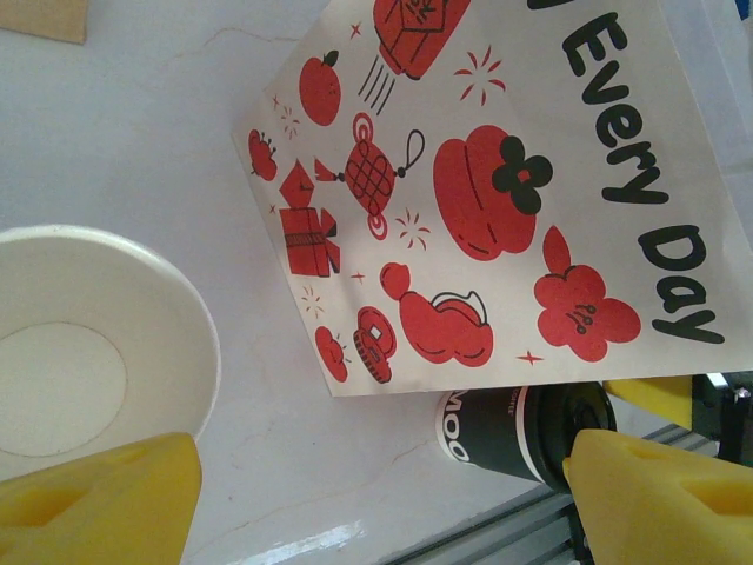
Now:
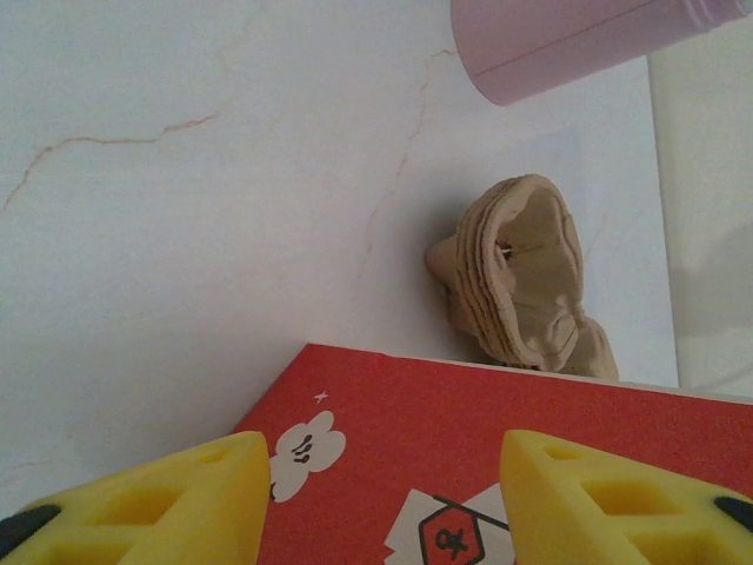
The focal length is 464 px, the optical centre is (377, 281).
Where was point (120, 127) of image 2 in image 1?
[257, 30]
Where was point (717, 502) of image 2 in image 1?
on the gripper
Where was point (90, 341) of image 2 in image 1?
[230, 113]
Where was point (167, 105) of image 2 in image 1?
[280, 27]
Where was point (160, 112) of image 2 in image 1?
[276, 29]
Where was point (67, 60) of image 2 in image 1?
out of view
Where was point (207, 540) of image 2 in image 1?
on the gripper
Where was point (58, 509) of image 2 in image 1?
on the gripper
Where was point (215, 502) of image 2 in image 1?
on the gripper
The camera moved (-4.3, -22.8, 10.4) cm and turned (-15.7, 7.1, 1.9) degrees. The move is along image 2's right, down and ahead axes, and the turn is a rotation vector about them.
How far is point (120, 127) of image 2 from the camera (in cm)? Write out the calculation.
Match in image 1: (257, 30)
Lens distortion: small
With the camera's turn undone = (257, 30) rotated by (15.7, -7.1, -1.9) degrees = (143, -182)
Disparity in y = -182 − 127 = -309 px
Pixels from centre = -182 − 281 = -463 px
Depth = (focal length × move down − pixels from centre × move ahead) / disparity = (464 × (-22.8) − (-463) × 10.4) / (-309) = (-10579.2 − (-4815.2)) / (-309) = -5764 / (-309) = 18.7 cm
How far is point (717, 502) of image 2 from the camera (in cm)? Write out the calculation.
Match in image 1: it moves with the camera, so can't triangulate
Estimated depth ≈ 6.2 cm
